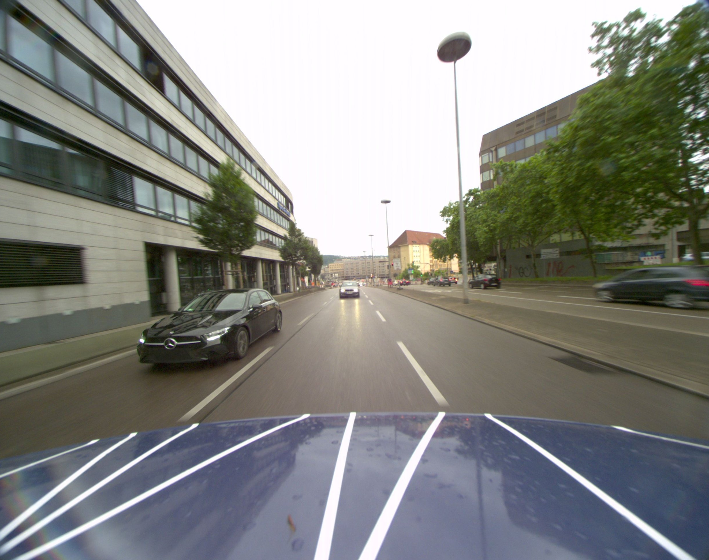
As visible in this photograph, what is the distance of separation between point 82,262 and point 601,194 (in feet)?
107

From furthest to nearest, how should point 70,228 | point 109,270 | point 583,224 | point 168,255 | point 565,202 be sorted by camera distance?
point 583,224 > point 565,202 > point 168,255 > point 109,270 > point 70,228

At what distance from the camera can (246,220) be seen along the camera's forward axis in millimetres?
13384

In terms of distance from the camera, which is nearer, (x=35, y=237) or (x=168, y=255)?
(x=35, y=237)

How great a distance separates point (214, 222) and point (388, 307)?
32.0 ft

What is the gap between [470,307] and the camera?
1154 centimetres

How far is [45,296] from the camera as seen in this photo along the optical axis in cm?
891

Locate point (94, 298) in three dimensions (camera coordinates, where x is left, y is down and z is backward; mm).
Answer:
(10474, 763, -10550)

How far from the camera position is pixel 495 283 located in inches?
954

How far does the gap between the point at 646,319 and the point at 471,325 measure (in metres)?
4.83

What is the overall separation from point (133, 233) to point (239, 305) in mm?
10036

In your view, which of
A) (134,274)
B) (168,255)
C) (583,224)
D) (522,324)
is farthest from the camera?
(583,224)

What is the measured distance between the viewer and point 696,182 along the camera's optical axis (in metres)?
18.5

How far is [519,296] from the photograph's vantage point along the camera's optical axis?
16308mm

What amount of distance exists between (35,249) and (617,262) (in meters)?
44.9

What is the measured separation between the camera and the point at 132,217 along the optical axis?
12.6m

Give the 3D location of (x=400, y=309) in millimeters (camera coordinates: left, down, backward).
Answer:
(-2321, 1462, -13094)

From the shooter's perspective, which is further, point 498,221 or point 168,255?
point 498,221

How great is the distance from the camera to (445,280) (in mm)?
37694

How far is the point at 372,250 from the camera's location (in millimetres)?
66541

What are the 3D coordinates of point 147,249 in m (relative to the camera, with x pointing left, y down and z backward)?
(11.81, -1.73, -14.99)

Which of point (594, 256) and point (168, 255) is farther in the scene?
point (594, 256)

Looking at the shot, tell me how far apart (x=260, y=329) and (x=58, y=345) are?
27.1 ft
